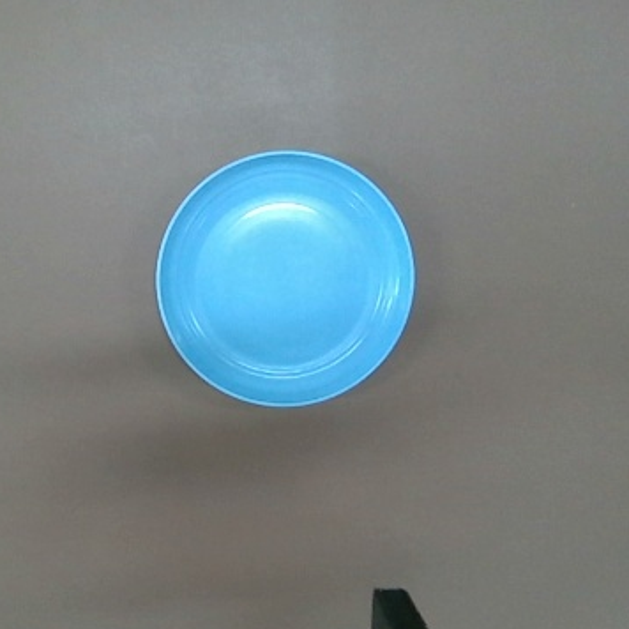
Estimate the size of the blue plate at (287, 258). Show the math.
Physical size ≈ 19.7 cm
Edge pixels: (156, 279), (414, 279)
Size in the image = 414 − 156 = 258 px
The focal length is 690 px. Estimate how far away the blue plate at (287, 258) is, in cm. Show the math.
Depth = focal length × physical size ÷ size in the image = 690 × 19.7 ÷ 258 = 52.7 cm
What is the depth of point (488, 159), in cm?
52.7
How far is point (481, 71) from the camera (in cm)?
51.3
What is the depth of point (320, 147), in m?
0.527
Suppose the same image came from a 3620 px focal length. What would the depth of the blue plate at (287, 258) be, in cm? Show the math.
Depth = focal length × physical size ÷ size in the image = 3620 × 19.7 ÷ 258 = 276.4 cm
